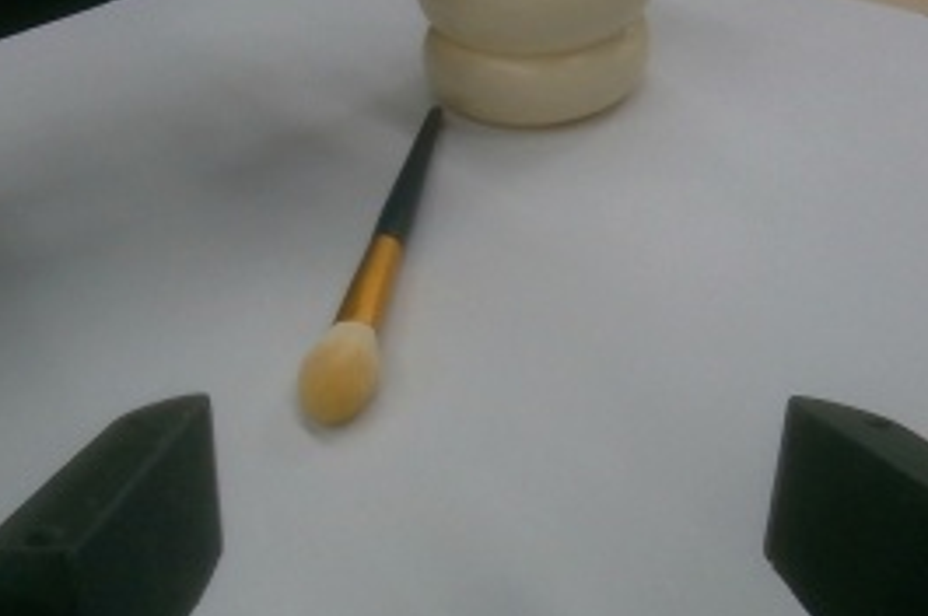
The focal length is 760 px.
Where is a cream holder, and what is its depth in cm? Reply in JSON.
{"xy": [534, 43], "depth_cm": 30.4}
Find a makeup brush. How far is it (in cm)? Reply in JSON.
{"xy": [344, 365], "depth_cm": 22.4}
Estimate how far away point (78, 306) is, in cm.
28.1
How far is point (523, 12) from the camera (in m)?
0.295
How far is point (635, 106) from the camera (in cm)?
34.0
